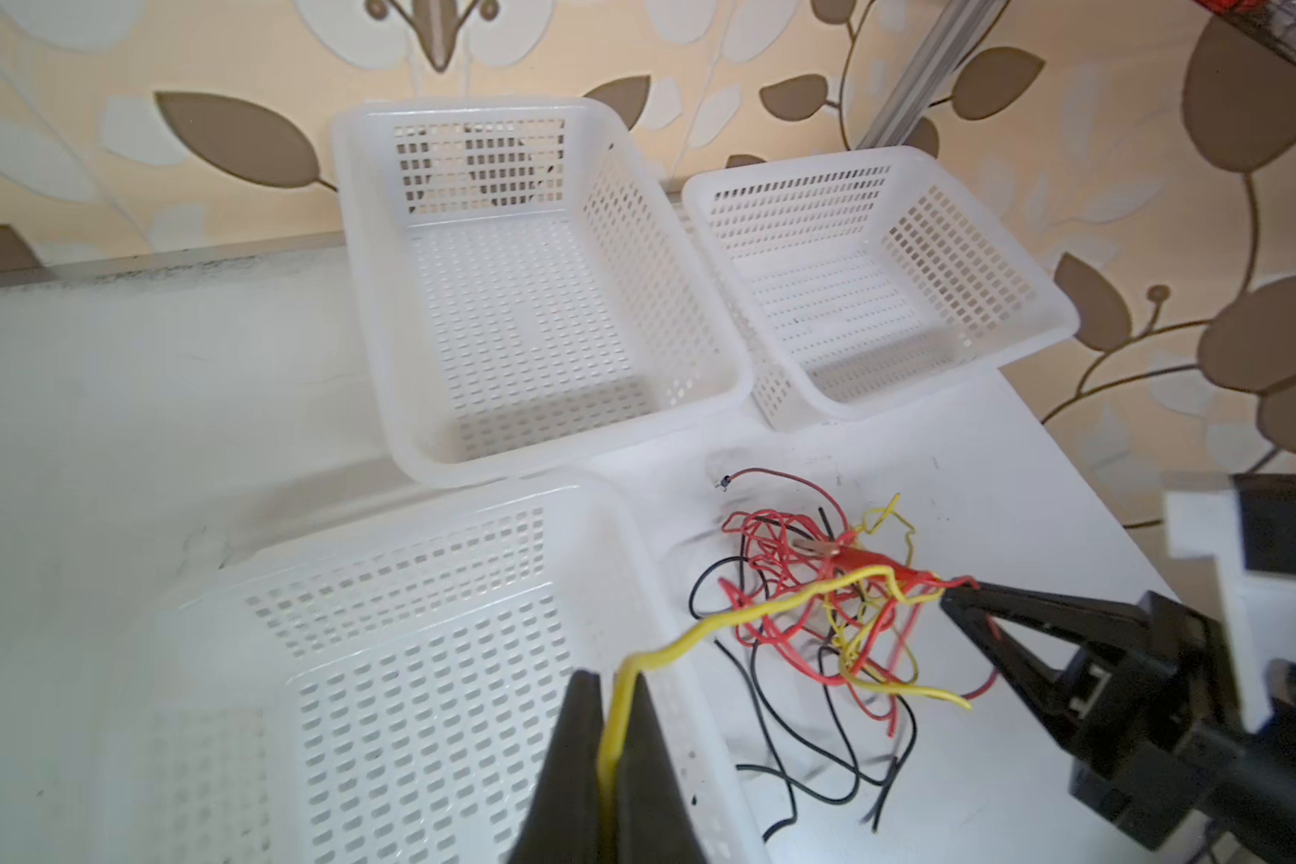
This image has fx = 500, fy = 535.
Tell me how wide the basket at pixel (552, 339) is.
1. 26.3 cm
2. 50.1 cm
1. 26.3 cm
